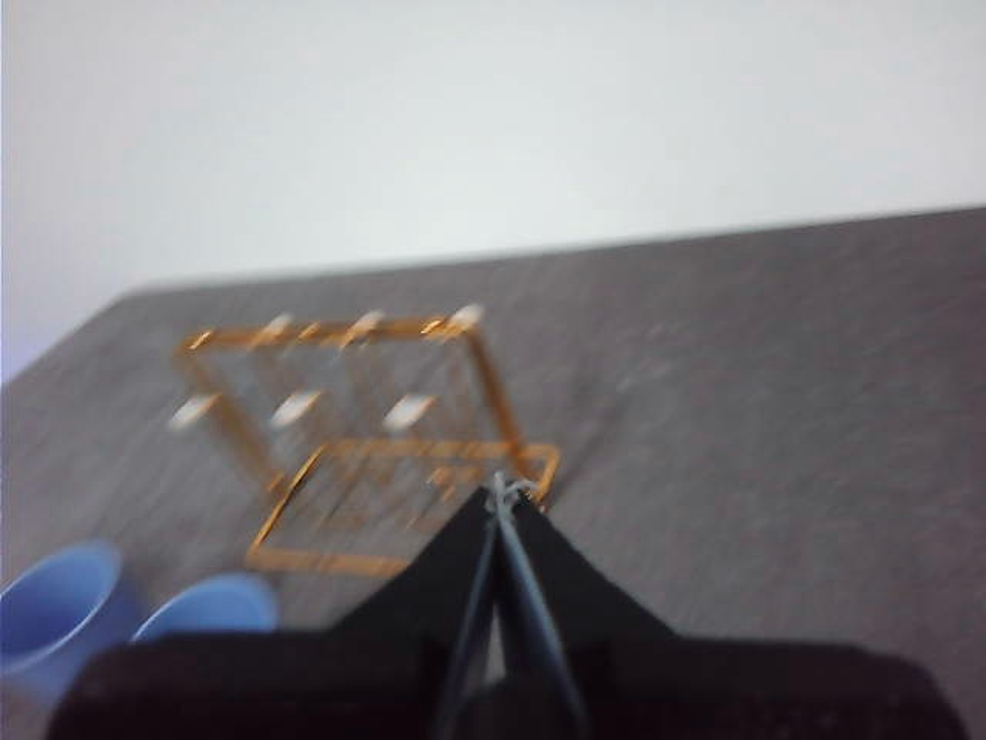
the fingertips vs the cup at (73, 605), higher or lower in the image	higher
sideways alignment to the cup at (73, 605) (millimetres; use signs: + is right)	-276
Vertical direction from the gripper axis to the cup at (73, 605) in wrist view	down
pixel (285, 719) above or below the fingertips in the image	below
